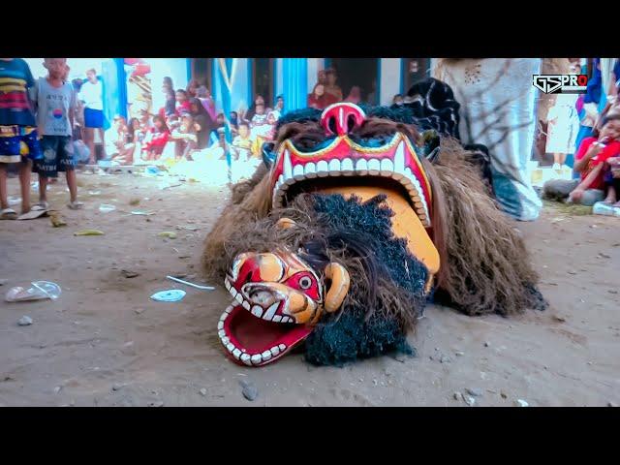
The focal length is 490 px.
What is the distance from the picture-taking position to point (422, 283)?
92.3 inches

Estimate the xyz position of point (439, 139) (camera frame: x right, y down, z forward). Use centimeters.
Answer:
(77, -55, 289)

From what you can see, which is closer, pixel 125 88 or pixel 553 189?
pixel 553 189

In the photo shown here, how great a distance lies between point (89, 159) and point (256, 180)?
9.16 metres

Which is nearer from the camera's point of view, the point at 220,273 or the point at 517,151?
the point at 220,273

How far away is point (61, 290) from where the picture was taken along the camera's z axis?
3.12 m

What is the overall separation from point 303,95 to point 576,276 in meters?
8.27

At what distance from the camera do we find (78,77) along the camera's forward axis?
11.0 metres

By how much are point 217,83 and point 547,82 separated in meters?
8.27

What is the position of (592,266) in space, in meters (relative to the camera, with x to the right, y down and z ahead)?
(2.24, 0.27, 3.86)

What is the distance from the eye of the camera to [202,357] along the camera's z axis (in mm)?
2199

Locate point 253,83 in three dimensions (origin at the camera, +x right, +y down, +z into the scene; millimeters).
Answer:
(-1325, -3476, 11383)

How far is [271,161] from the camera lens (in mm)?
3014

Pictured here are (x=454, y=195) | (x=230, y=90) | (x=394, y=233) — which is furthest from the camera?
(x=230, y=90)

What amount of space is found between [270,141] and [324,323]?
1613mm

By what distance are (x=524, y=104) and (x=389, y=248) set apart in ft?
9.27

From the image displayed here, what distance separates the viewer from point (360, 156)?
7.91 feet

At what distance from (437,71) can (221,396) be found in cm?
365

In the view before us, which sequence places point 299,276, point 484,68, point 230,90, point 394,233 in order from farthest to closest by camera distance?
1. point 230,90
2. point 484,68
3. point 394,233
4. point 299,276

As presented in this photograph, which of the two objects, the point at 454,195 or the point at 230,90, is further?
the point at 230,90

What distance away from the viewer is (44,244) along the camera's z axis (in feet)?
14.0

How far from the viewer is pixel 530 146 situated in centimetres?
454

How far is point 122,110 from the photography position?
1173cm
